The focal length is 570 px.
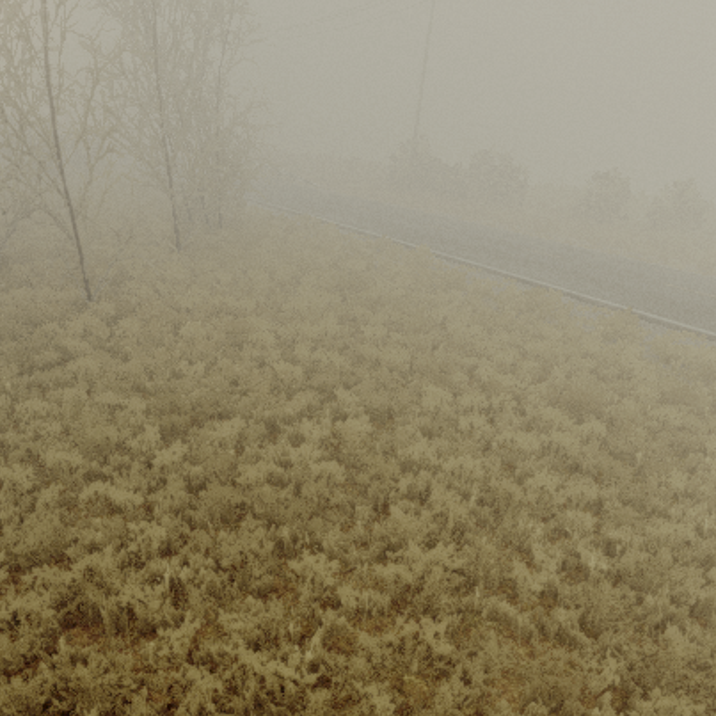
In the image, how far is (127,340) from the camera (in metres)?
12.2

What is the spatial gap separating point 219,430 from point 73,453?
2400 millimetres

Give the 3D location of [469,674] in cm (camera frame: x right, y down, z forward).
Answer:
(110, 312, 527)

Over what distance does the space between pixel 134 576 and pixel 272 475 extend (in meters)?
2.69

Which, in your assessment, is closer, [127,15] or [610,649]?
[610,649]

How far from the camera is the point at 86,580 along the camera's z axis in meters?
5.63

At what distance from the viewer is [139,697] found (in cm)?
452

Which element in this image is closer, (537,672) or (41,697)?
(41,697)

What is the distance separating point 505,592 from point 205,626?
3.50 meters

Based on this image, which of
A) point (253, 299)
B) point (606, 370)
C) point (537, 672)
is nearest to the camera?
point (537, 672)

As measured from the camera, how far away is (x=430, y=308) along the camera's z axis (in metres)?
16.4

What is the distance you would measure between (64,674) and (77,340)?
8.09 m

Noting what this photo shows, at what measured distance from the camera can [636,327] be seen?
1625 centimetres

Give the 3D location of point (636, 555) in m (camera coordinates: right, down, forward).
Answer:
(3.31, 2.37, 6.62)

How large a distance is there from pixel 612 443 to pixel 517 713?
18.8 feet

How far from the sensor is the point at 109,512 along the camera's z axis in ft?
24.2

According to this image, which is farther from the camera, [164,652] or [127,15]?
[127,15]

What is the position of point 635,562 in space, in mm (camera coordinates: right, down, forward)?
(3310, 2462, 6643)

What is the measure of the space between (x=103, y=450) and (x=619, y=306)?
49.6ft

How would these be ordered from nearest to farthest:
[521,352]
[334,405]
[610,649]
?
[610,649], [334,405], [521,352]

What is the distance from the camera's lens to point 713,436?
9.98 metres
